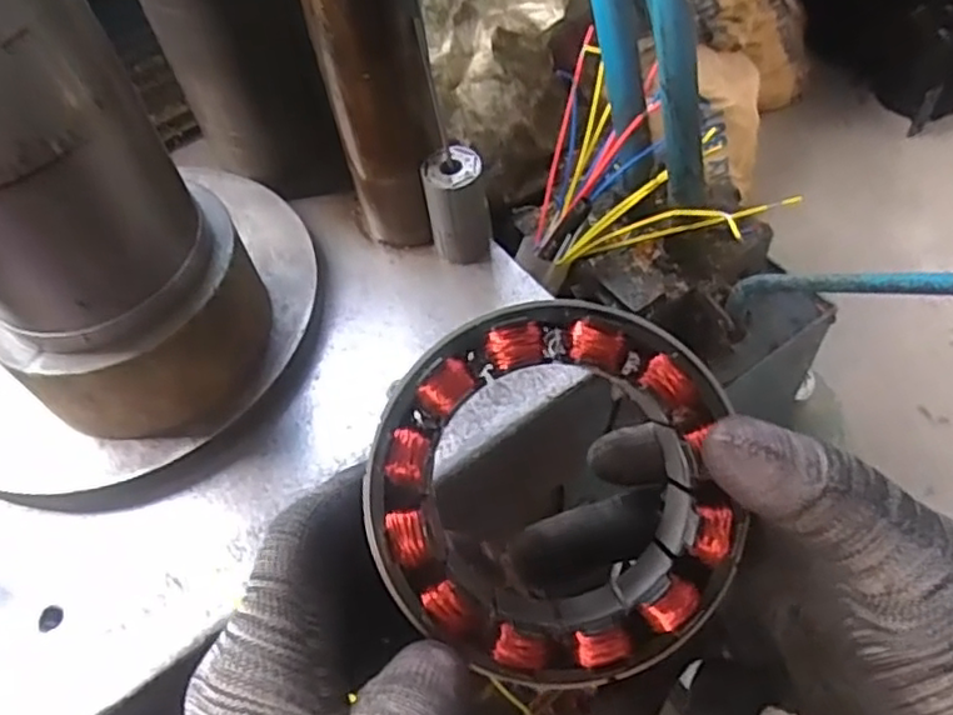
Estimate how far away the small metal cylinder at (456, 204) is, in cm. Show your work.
Edges: (448, 146), (467, 264)
Physical span ≈ 7.9 cm
Span in the image = √((467 - 448)² + (264 - 146)²) = 120 px
Focal length ≈ 760 px
Distance from the camera = focal length · physical span / span in the image = 760 · 7.9 / 120 = 50.0 cm
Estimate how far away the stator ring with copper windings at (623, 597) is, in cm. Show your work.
Edges: (553, 298), (553, 690)
Physical span ≈ 12.5 cm
Span in the image = 690 - 298 = 392 px
Distance from the camera = focal length · physical span / span in the image = 760 · 12.5 / 392 = 24.2 cm
